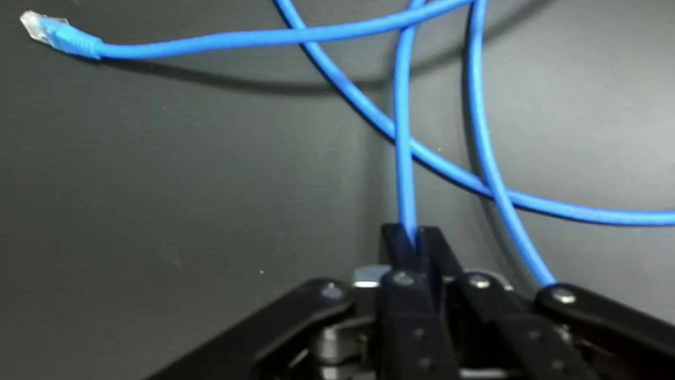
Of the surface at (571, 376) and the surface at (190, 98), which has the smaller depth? The surface at (571, 376).
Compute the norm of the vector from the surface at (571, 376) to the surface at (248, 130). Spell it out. Seven inches.
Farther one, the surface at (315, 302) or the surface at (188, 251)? The surface at (188, 251).
